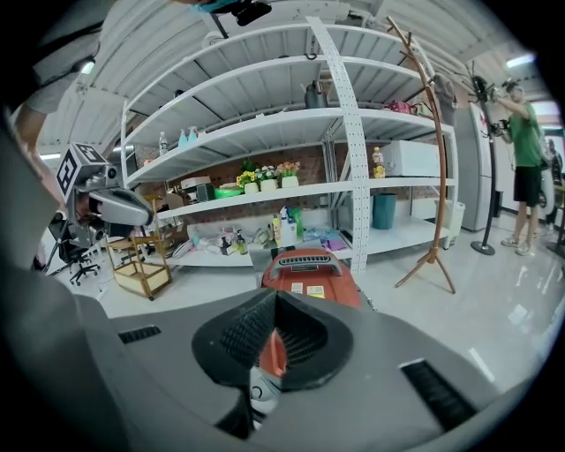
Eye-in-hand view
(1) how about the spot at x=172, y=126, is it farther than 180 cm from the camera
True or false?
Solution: False
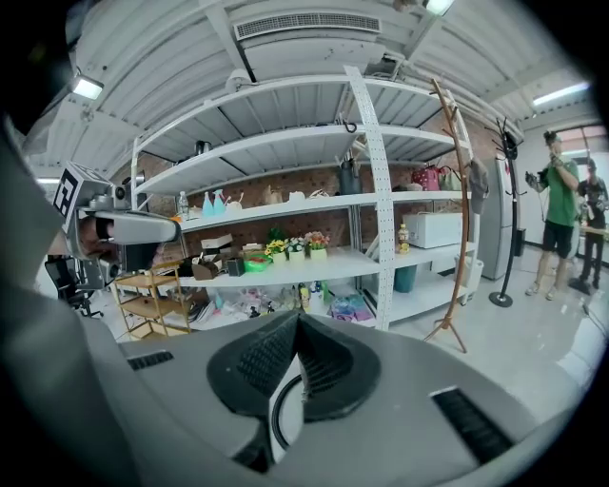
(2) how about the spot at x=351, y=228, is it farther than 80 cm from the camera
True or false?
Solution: True
